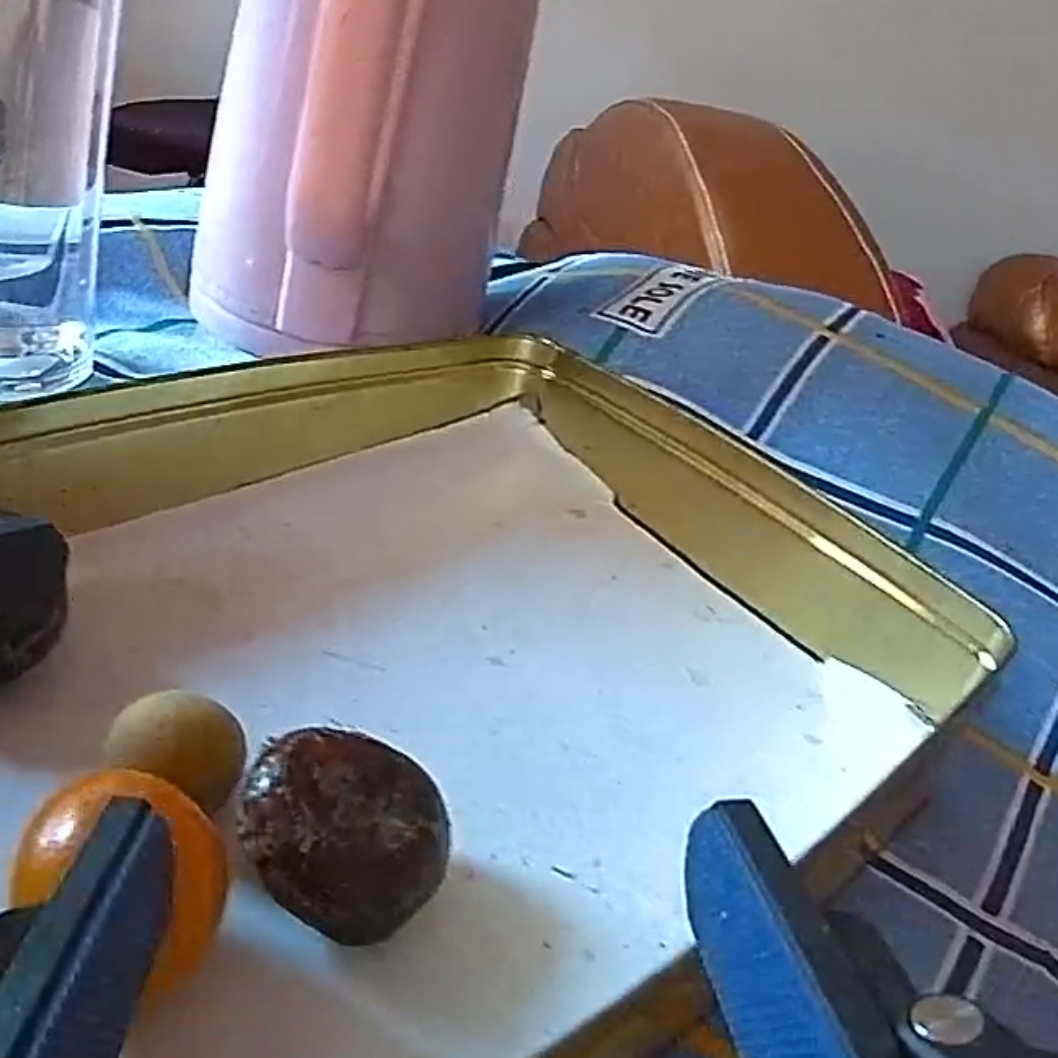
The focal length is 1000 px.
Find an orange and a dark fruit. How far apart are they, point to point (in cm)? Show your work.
Orange: pixel (199, 864), depth ~ 15.5 cm
Dark fruit: pixel (344, 828), depth ~ 16.8 cm
Offset in the image plane ~ 2.3 cm
Depth offset = 16.8 - 15.5 = 1.3 cm
Total distance = sqrt(offset in the image plane**2 + depth offset**2) = sqrt(2.3**2 + 1.3**2) = 2.6 cm
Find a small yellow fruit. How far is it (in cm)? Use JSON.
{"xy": [189, 740], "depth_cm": 18.5}
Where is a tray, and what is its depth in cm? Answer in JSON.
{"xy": [471, 1049], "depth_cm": 16.0}
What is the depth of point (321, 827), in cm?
16.7
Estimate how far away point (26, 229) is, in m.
0.321
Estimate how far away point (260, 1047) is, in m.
0.153
